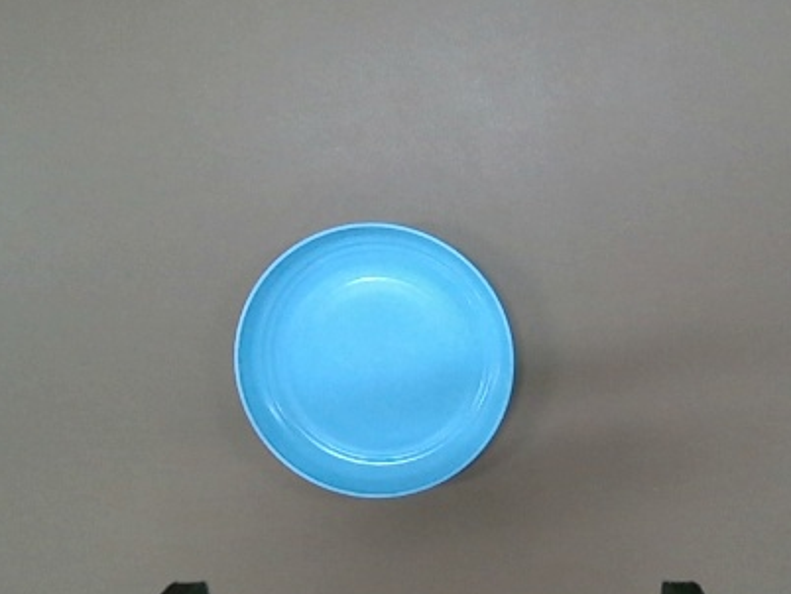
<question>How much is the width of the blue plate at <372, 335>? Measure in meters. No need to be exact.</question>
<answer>0.20 meters</answer>
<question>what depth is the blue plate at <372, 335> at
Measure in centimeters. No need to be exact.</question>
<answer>55 centimeters</answer>
